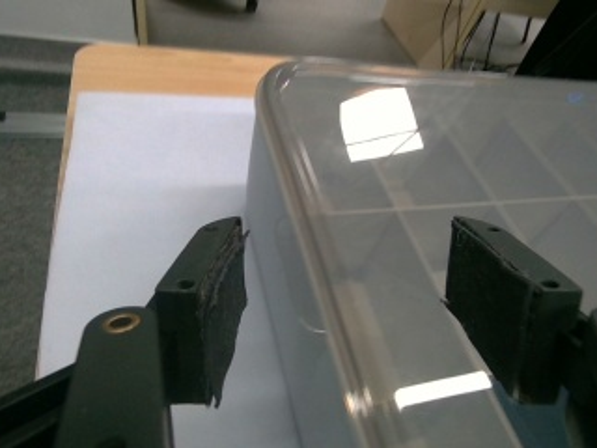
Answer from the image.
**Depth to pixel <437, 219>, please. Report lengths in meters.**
Around 0.190 m.

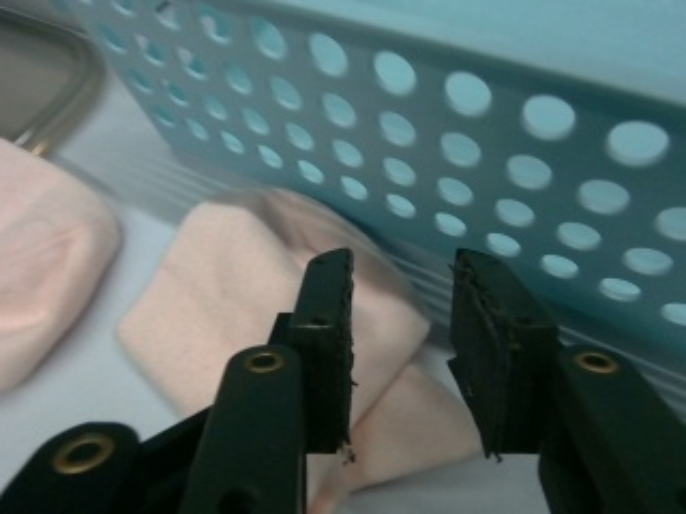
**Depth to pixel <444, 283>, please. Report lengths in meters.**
Around 0.143 m.

